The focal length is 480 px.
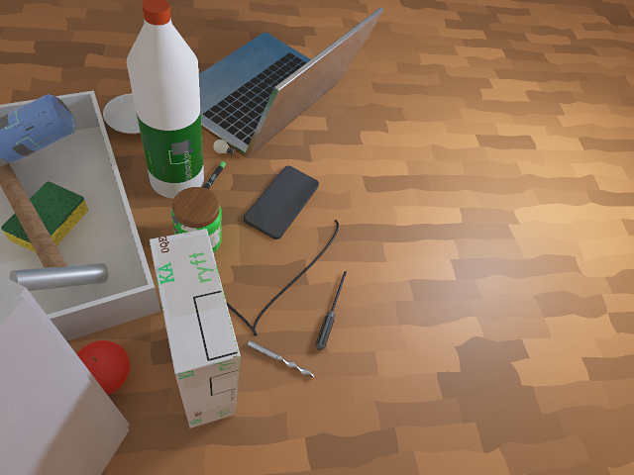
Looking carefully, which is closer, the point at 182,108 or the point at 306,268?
the point at 182,108

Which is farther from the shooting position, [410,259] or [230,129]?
[230,129]

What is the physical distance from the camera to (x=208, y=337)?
43.6 centimetres

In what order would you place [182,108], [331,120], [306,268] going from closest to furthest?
[182,108] → [306,268] → [331,120]

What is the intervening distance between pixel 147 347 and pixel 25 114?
1.223ft

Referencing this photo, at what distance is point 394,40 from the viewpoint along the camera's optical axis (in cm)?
112.5

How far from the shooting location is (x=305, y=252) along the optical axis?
77.1 cm

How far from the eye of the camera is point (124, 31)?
98.7cm

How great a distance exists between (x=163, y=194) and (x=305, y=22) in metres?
0.58

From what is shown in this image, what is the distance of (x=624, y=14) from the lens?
1.38 m

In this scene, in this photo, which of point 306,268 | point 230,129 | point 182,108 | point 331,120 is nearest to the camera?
point 182,108

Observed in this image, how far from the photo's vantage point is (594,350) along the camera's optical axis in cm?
76.0

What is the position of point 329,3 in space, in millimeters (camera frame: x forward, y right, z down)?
(1163, 30, -568)

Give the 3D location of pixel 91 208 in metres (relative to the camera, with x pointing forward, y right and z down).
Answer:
(0.747, -0.351, -0.045)

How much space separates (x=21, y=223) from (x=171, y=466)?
15.21 inches

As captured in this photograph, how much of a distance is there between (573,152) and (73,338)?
99.1cm

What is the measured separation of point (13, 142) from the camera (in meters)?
0.68

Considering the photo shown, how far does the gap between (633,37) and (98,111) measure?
138.0 cm

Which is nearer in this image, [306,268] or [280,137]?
[306,268]

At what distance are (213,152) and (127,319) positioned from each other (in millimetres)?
335

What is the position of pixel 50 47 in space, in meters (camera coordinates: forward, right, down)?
(0.927, -0.516, -0.368)

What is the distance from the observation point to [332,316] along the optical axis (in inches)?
27.72

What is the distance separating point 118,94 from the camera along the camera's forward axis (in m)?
0.89
